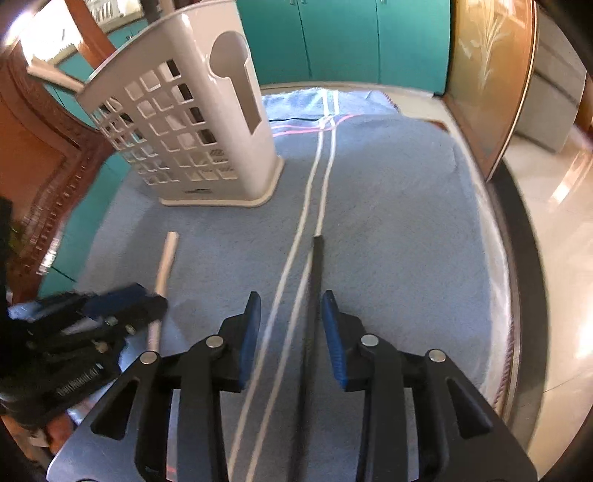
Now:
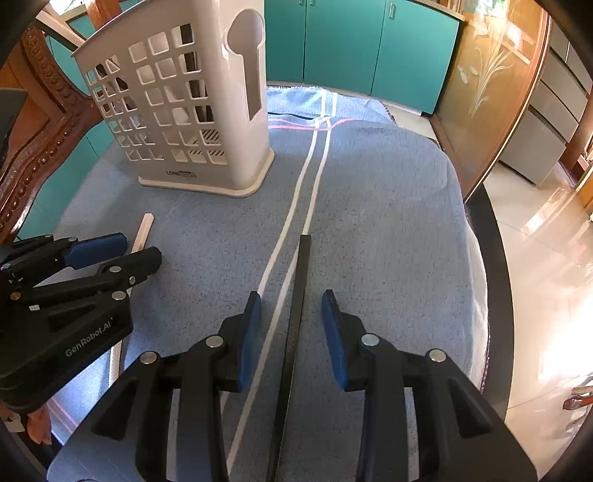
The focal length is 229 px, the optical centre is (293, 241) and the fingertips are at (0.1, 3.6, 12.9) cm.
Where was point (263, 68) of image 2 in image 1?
[255, 83]
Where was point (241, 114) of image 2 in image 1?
[240, 131]
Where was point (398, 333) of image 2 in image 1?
[413, 324]
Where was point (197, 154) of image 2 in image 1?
[209, 173]
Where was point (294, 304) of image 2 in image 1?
[310, 304]
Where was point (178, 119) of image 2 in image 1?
[184, 144]
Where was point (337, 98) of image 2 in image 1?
[337, 95]
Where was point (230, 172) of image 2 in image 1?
[242, 185]
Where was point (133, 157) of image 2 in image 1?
[151, 182]
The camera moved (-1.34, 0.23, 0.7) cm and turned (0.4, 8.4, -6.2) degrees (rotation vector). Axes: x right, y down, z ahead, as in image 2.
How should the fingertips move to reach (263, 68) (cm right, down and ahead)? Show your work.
Same point in image 1: (255, 83)
Lens distortion: too large to triangulate
Estimated depth ≈ 12.4 cm
Right of the camera ≈ -2.1 cm
Down from the camera ≈ -12.0 cm
From the fingertips = (right, down, depth) − fingertips = (-2.1, -12.0, 12.4) − (0.1, 3.6, 12.9) = (-2.2, -15.6, -0.5) cm
Would the fingertips close on that exact spot? no
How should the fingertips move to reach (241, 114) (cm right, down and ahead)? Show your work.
Same point in image 1: (240, 131)
Lens distortion: too large to triangulate
Estimated depth ≈ 11.9 cm
Right of the camera ≈ -3.1 cm
Down from the camera ≈ -7.6 cm
From the fingertips = (right, down, depth) − fingertips = (-3.1, -7.6, 11.9) − (0.1, 3.6, 12.9) = (-3.2, -11.2, -1.0) cm
Would the fingertips close on that exact spot? no
